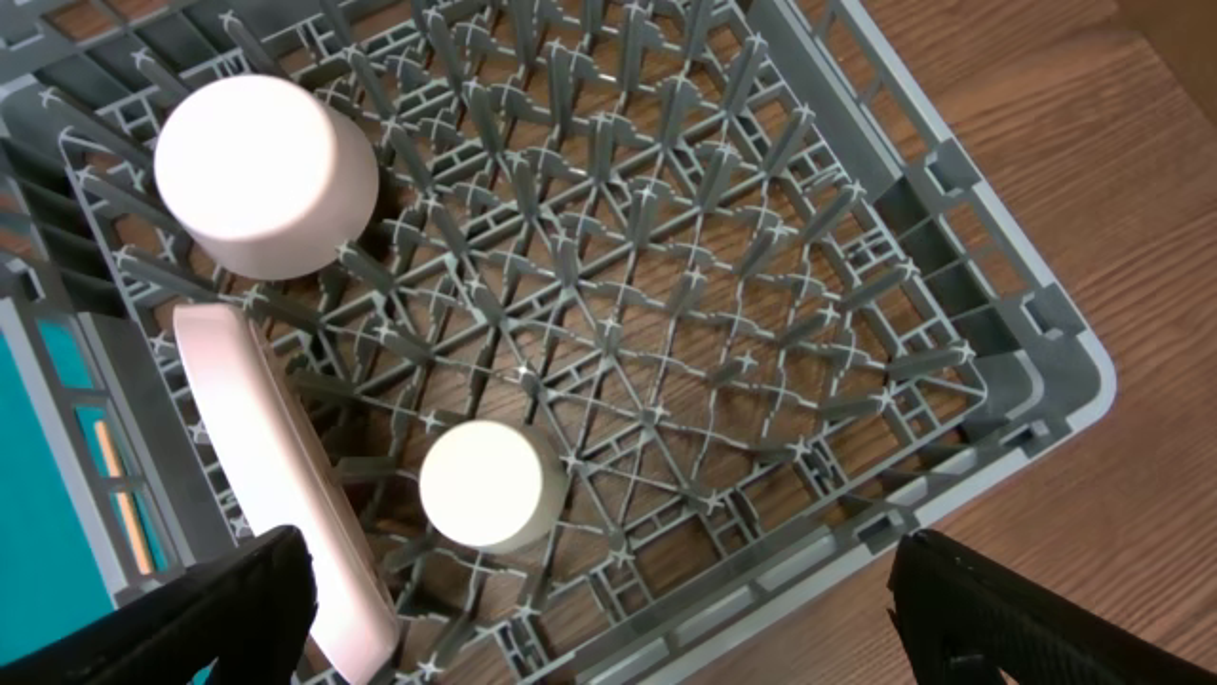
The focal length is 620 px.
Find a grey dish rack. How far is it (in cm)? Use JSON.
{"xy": [656, 231], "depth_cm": 41.4}
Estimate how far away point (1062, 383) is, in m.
0.340
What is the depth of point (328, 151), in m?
0.337
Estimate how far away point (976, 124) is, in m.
0.450
